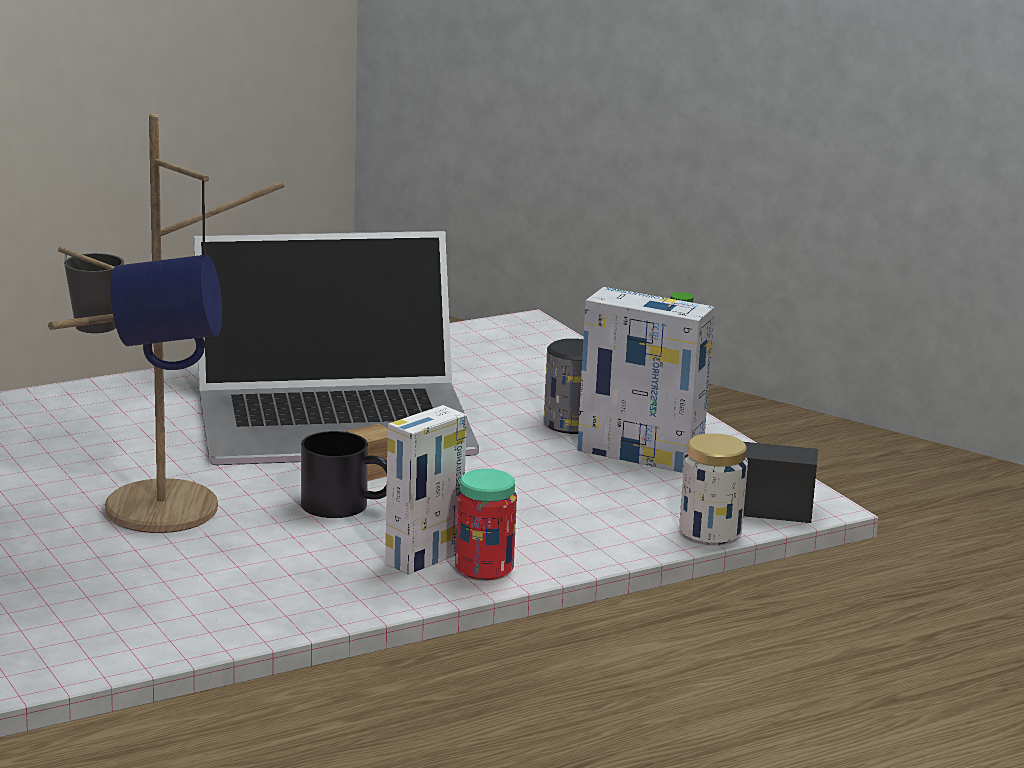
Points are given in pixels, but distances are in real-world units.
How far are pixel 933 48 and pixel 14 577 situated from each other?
3.192 metres

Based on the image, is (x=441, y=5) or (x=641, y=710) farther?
(x=441, y=5)

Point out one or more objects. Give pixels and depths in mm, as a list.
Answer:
- block (780, 482): 2658 mm
- cup (91, 289): 2535 mm

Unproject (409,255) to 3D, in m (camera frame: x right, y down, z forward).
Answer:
(-0.141, -0.177, 3.033)

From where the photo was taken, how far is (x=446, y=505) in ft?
8.236

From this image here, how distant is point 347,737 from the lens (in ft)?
12.988

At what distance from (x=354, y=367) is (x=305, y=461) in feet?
1.313

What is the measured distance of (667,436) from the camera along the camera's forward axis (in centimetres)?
279.0

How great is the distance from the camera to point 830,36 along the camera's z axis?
5.209 meters

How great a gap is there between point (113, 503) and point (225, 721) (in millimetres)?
1461

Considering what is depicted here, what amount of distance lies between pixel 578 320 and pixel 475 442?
3.030 metres

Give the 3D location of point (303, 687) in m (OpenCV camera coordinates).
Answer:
(-0.390, 0.568, 4.121)

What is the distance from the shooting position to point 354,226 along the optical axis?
20.259 feet

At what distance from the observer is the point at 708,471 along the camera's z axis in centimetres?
256.4

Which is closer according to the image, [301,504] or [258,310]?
[301,504]

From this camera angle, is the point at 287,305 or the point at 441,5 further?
the point at 441,5

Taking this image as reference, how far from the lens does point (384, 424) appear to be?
9.442 ft

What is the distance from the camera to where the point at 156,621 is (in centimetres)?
236.9
